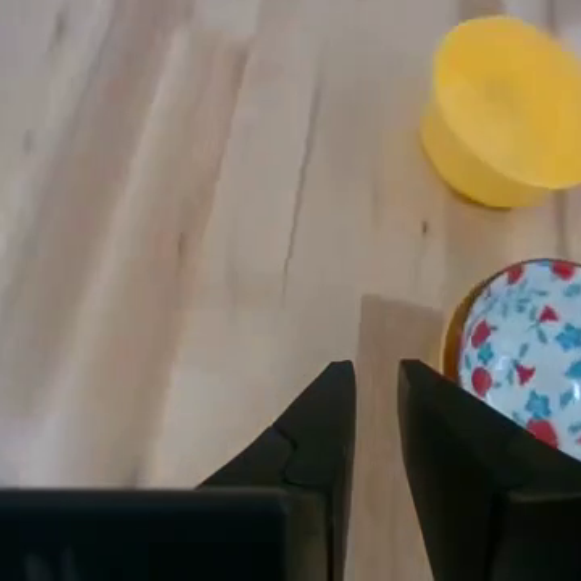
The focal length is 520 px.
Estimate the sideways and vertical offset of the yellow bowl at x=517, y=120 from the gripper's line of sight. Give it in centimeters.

11.3 cm right and 4.7 cm up should do it.

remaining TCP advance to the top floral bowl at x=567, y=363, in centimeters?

About 15.3 cm, forward only.

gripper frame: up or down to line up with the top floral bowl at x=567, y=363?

To aim directly at the top floral bowl at x=567, y=363, the end effector must shift, in its own frame, down.

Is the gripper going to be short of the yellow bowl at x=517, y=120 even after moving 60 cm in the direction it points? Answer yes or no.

no

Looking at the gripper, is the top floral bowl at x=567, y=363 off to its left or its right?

Right!

